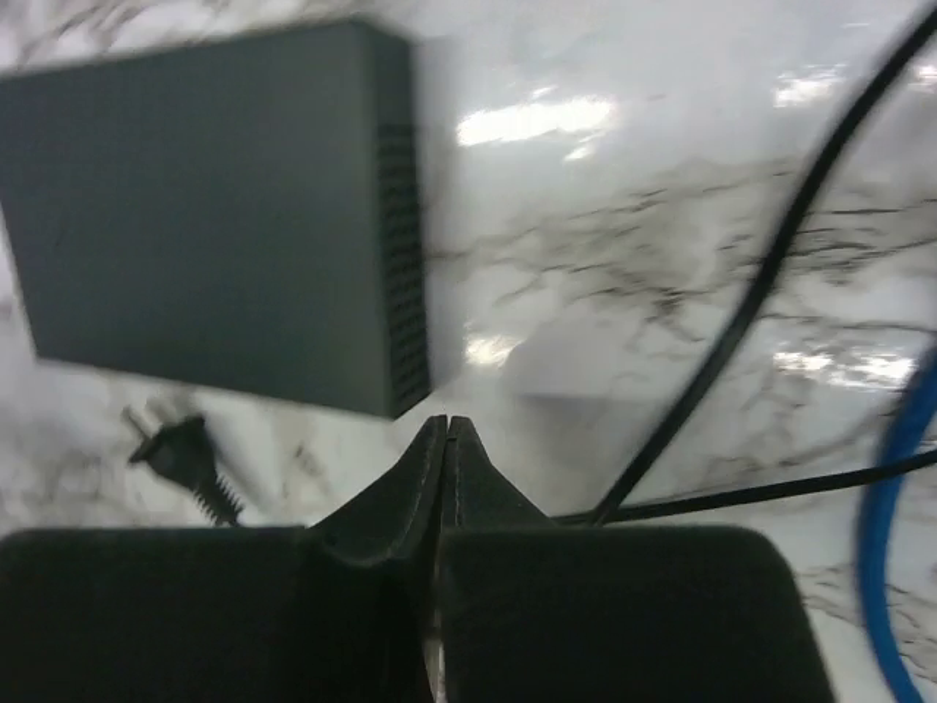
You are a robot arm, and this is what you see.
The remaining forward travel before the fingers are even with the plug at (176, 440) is 3.2 centimeters.
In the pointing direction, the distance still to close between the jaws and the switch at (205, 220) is 5.3 centimeters.
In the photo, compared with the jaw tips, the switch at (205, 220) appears higher.
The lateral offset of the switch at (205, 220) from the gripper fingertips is 6.9 centimeters left.
